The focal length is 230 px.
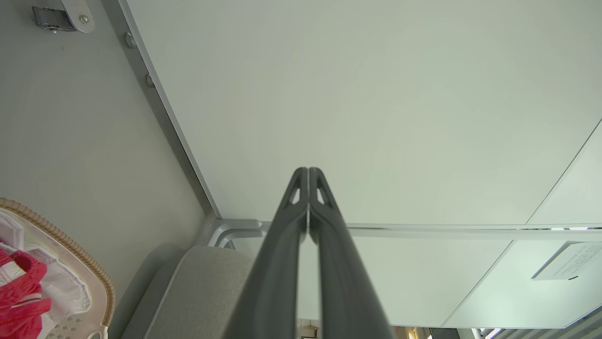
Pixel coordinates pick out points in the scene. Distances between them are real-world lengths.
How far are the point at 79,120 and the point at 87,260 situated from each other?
0.297 m

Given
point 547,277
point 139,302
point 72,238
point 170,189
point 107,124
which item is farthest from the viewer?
point 547,277

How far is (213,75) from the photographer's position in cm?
55.2

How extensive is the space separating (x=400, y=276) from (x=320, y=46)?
103.6 centimetres

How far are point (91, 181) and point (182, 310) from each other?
1.176ft

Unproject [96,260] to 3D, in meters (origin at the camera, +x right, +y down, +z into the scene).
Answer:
(-0.445, 0.215, 0.473)

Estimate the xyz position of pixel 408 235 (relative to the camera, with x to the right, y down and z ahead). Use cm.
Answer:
(40.5, 27.9, 85.2)

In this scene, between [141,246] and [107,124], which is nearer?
[107,124]

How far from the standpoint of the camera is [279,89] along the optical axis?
1.835 ft

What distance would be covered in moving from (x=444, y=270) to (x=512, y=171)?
0.575m

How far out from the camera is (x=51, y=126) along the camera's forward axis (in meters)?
0.395

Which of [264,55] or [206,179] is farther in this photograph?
[206,179]

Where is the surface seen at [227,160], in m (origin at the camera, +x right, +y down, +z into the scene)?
(-0.228, -0.003, 0.710)

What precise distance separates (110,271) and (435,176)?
34.70 inches

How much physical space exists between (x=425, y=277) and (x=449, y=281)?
121mm

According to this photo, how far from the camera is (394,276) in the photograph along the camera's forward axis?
3.392 ft

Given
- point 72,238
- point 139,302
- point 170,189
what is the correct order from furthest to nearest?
point 170,189, point 139,302, point 72,238

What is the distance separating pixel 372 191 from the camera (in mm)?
737

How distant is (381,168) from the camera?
2.218 ft

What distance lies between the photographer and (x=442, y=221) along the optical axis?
2.605 ft

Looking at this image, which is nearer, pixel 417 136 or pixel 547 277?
pixel 417 136

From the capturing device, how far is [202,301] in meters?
0.545

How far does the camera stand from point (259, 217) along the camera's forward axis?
0.861m
